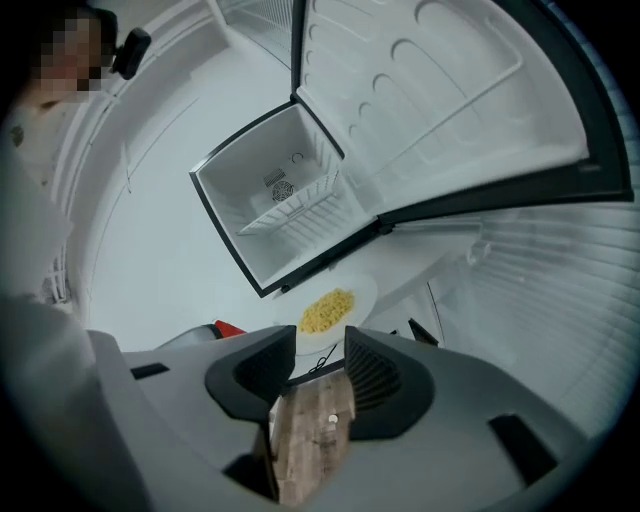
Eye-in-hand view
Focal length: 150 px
### Which is farther from the spot the photo was taken from, point (x=312, y=181) or point (x=287, y=127)?
point (x=312, y=181)

### I need to know which is nearer the camera, point (x=334, y=177) or point (x=345, y=209).
point (x=334, y=177)

### Is it point (x=203, y=274) or point (x=206, y=166) that's closer to the camera?
point (x=206, y=166)

